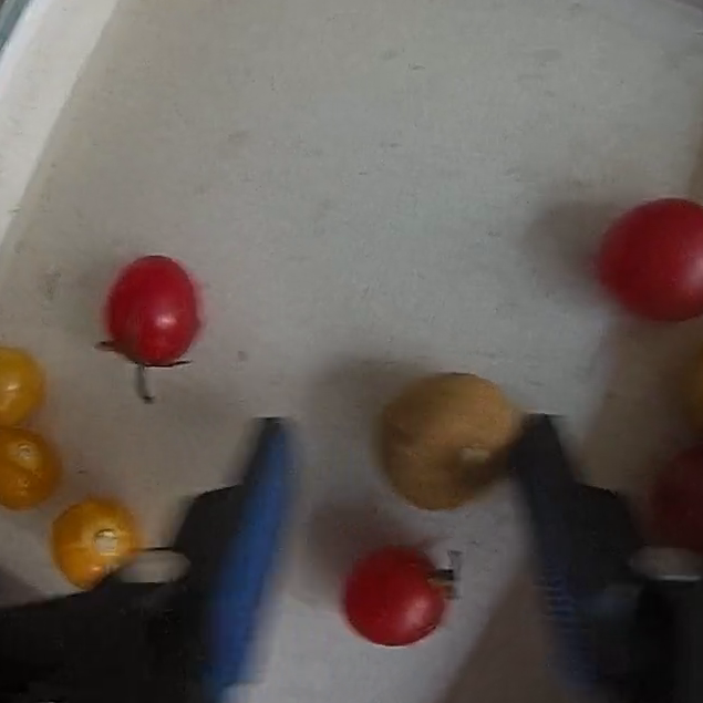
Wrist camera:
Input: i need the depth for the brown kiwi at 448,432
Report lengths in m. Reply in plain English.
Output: The brown kiwi at 448,432 is at a depth of 0.112 m.
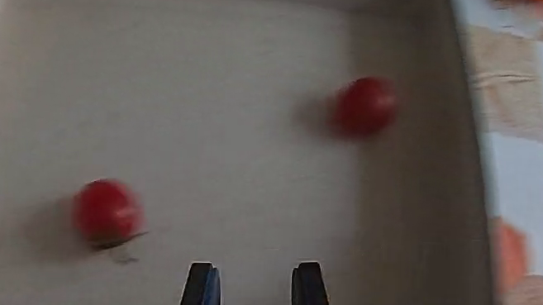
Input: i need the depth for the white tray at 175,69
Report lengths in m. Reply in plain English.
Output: The white tray at 175,69 is at a depth of 0.211 m.
